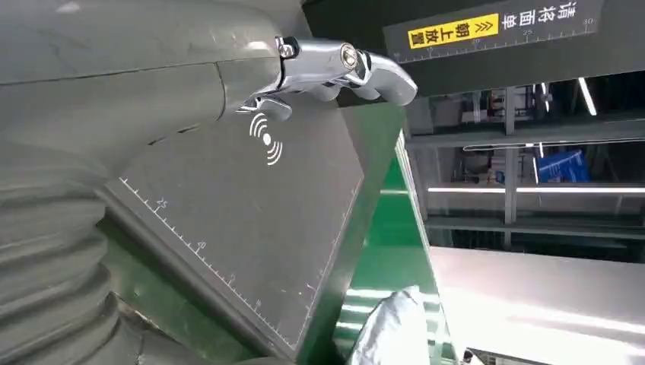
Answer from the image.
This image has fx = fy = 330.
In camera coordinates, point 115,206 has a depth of 193 mm.
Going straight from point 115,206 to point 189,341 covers 142 mm.
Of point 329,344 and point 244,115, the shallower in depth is point 244,115.
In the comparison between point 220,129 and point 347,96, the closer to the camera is point 220,129.
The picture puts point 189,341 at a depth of 271 mm.
